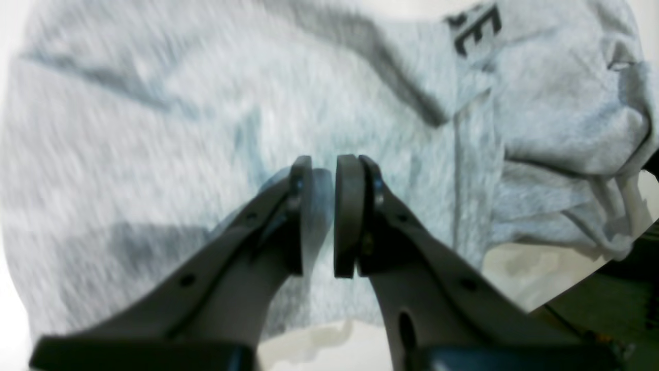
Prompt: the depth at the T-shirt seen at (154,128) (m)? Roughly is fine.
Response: 0.14

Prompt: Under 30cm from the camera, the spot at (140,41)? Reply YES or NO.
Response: YES

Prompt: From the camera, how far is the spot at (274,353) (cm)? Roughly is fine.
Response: 18

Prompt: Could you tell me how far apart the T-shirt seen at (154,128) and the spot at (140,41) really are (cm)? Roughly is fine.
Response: 4

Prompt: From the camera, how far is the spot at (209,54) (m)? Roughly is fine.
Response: 0.14

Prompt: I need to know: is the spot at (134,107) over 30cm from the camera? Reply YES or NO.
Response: NO

